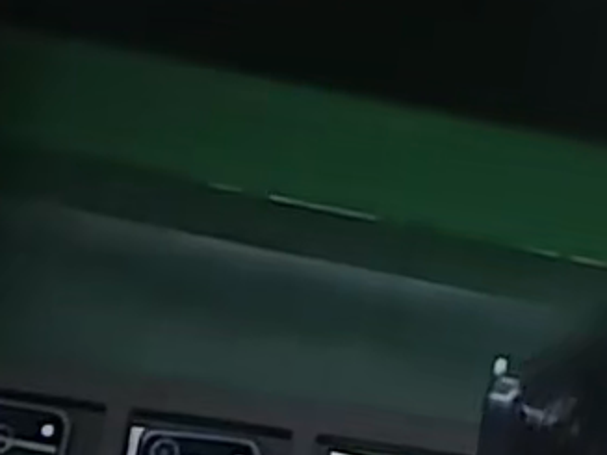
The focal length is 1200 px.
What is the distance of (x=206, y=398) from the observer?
0.733m

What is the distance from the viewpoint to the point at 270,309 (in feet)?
2.894

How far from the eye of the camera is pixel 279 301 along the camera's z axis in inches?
34.73

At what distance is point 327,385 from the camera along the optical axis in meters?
0.880

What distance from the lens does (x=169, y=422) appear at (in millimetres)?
733

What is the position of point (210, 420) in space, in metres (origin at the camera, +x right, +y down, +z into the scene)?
(-0.057, 0.119, 0.733)

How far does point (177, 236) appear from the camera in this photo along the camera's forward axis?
34.40 inches

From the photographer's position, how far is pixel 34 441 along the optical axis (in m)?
0.735

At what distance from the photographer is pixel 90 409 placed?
730 mm

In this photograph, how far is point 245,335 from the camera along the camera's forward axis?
880 mm
